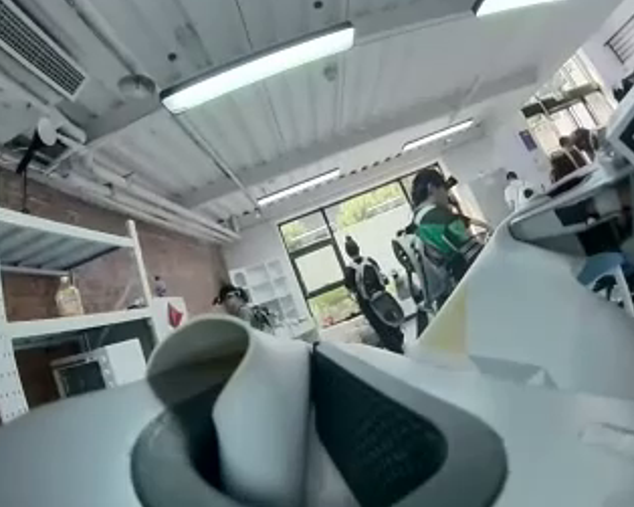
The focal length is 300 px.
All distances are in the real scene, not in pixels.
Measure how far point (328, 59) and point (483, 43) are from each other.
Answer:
1.94 meters.
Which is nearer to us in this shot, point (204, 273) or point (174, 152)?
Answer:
Point (174, 152).
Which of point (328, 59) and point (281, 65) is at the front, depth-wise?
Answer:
Point (281, 65).
